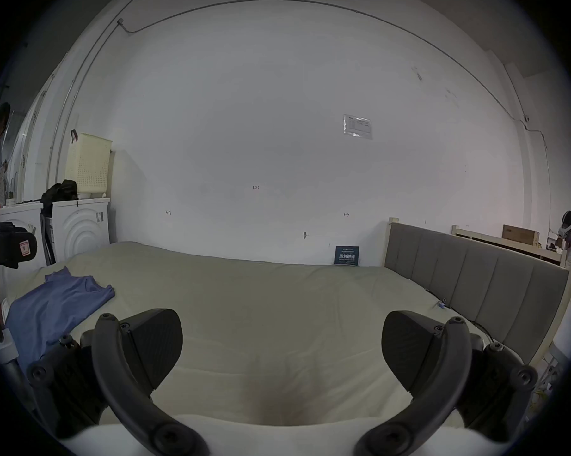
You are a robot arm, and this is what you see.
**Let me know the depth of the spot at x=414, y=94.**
~103.0 cm.

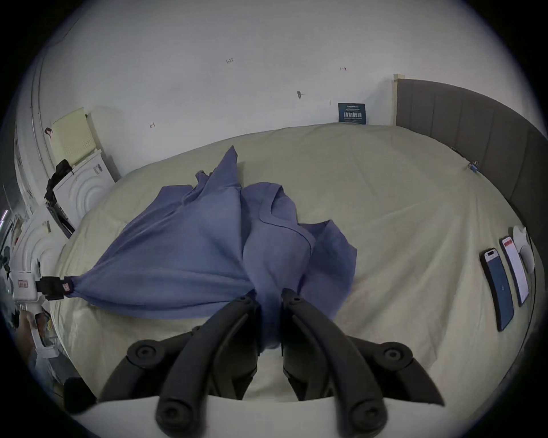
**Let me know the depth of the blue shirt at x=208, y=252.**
~19.8 cm.

